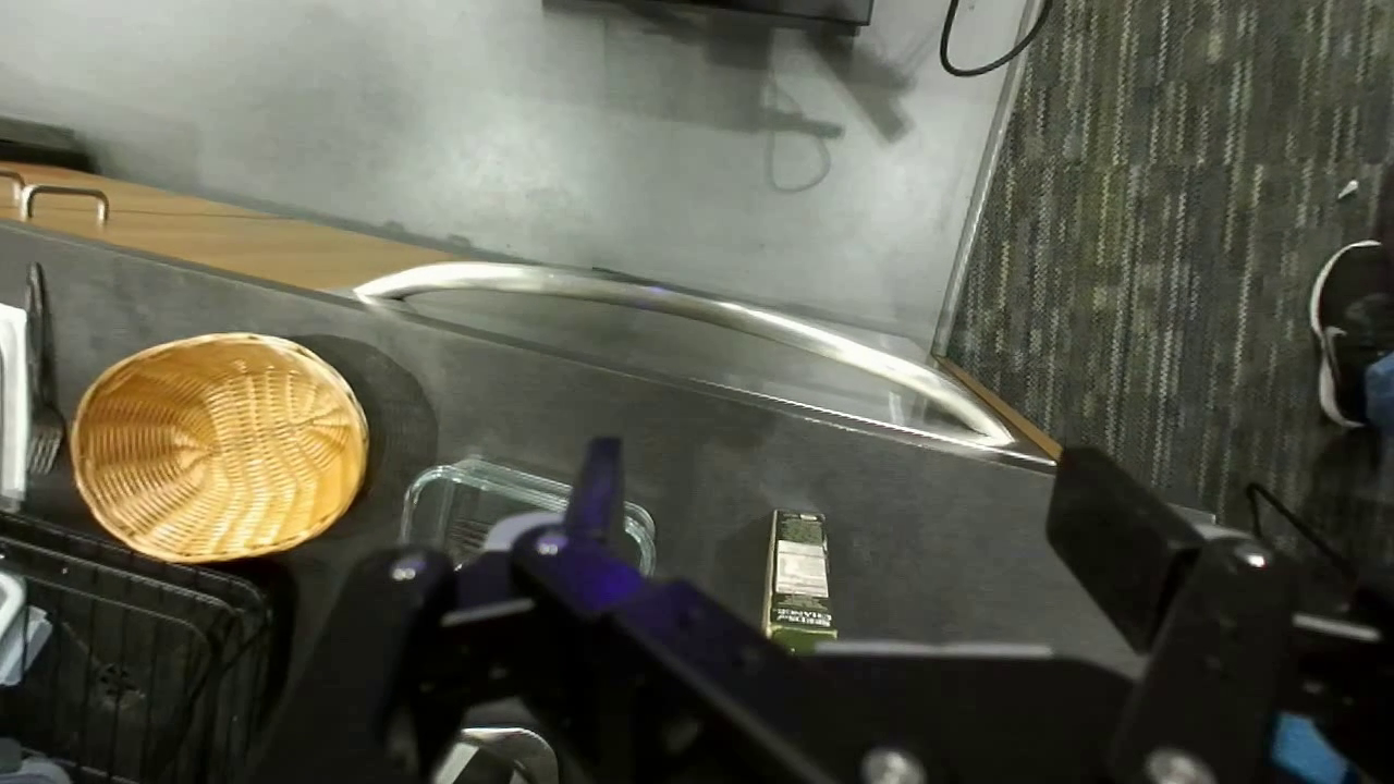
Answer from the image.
The wicker basket located at (223,446) measures 16.3 centimetres across.
